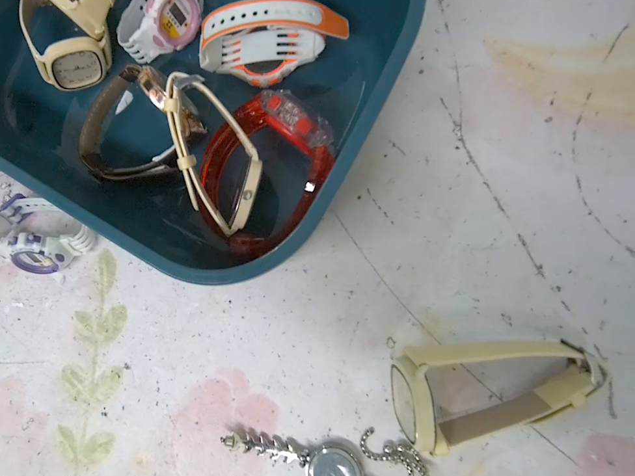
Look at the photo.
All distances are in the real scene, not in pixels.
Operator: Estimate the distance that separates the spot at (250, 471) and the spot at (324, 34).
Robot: Approximately 8.1 in
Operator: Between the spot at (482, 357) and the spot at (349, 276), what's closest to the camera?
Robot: The spot at (482, 357)
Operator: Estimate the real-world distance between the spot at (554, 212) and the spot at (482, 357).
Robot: Approximately 3.0 in
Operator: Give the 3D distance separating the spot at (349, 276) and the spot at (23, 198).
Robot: Approximately 7.7 in
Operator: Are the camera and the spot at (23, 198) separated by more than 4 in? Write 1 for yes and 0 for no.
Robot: 1
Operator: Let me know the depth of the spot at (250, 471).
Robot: Approximately 8.5 in
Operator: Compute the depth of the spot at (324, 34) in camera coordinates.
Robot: Approximately 8.9 in
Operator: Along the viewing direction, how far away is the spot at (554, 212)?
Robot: Approximately 9.1 in
